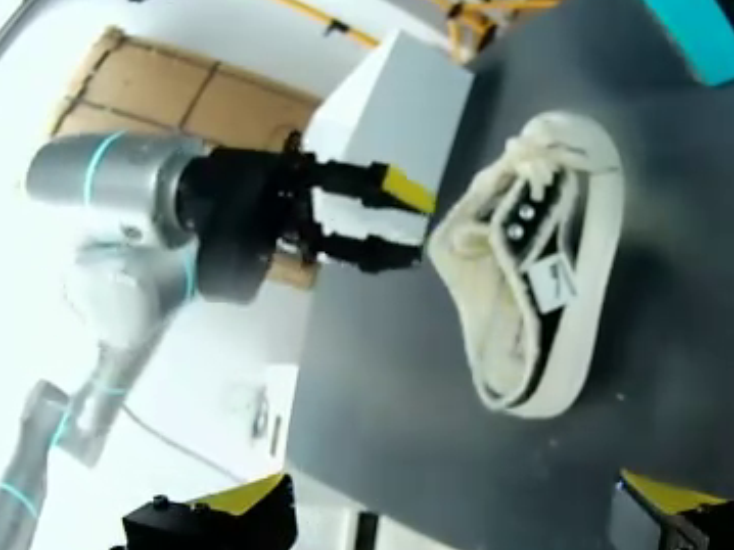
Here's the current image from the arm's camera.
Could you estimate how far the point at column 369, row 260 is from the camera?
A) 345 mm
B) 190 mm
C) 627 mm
A

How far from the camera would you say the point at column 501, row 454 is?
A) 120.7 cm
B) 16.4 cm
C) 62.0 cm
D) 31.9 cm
D

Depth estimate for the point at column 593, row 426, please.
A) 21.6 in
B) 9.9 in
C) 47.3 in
B

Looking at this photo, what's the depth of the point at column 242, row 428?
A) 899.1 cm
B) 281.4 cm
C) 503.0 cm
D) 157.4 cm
D

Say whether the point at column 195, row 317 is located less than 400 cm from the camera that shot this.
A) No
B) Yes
B

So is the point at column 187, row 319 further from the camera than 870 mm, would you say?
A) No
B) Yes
B

